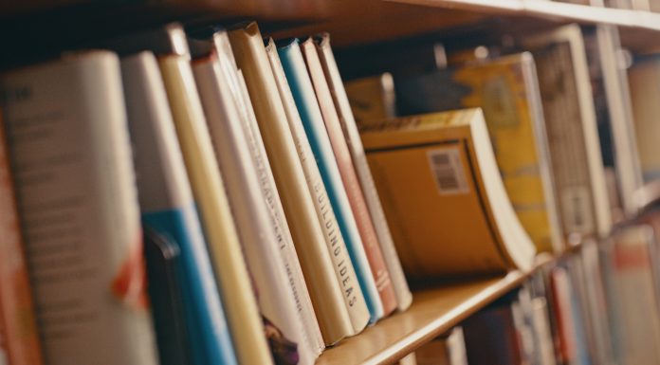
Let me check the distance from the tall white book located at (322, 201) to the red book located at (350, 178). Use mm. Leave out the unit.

60

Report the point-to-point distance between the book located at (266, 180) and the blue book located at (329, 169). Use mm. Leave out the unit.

92

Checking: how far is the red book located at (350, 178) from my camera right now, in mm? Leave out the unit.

984

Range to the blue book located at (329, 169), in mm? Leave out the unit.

950

